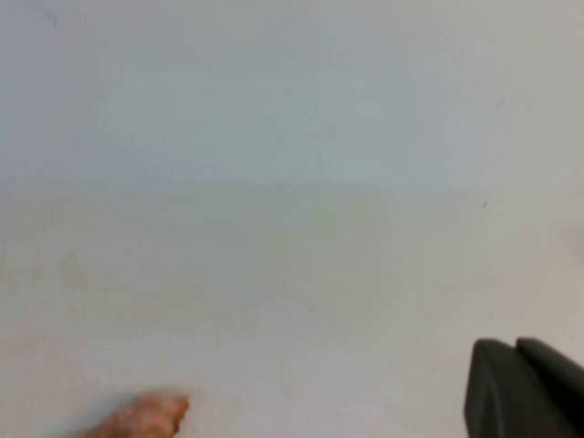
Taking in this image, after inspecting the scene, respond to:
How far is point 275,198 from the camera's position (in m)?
0.568

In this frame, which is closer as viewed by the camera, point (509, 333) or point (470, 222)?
point (509, 333)

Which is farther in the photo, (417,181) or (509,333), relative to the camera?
(417,181)

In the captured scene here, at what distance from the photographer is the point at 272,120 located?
1.749 ft

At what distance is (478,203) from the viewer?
57.3cm

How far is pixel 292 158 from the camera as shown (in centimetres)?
55.9

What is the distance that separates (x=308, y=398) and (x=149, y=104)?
30.4 centimetres

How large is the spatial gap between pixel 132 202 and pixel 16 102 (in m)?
0.140

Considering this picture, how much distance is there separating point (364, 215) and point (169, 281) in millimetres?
204

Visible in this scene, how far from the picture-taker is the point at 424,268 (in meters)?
0.511

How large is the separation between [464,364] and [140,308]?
270mm

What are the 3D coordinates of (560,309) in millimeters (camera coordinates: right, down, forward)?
(240, 74, 484)

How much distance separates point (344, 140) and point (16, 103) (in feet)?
1.031

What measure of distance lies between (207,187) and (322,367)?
9.17 inches

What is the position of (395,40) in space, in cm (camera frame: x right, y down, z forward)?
(9.8, -16.4, 49.1)

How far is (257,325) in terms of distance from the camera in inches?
18.14

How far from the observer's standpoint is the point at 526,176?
575mm

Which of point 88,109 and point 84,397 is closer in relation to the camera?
point 84,397

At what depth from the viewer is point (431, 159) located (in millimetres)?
561

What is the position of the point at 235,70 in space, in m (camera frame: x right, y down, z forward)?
(-0.044, -0.141, 0.503)

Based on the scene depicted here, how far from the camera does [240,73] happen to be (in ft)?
1.657
